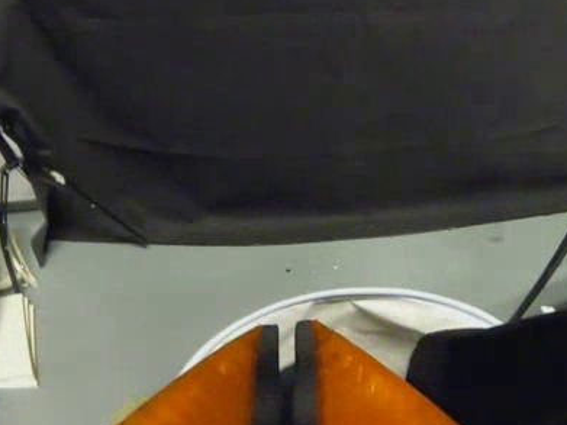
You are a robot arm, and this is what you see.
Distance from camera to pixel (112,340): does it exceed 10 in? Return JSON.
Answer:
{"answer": true}
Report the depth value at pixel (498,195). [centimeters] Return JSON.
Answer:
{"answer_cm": 107}
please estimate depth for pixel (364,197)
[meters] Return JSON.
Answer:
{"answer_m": 1.04}
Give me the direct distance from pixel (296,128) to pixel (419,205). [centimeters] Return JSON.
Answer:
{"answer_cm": 41}
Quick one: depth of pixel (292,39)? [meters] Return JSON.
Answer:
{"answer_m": 0.71}
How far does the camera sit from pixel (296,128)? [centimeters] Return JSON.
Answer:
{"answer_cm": 86}
